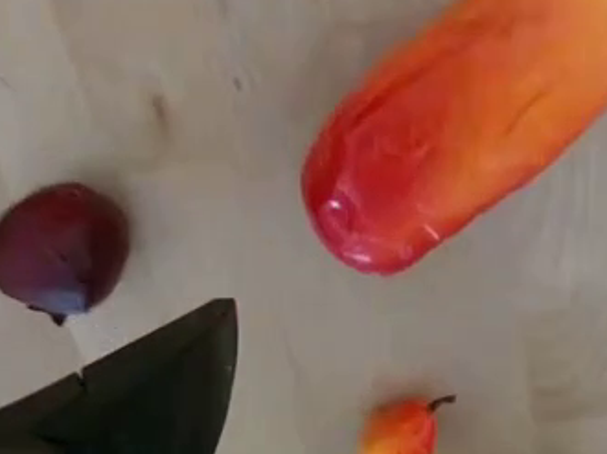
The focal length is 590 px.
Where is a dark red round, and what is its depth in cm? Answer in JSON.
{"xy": [57, 247], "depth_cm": 20.4}
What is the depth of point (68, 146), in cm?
22.8
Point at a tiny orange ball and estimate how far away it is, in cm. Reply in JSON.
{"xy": [396, 440], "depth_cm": 24.1}
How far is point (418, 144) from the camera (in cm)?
16.0
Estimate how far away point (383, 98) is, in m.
0.162
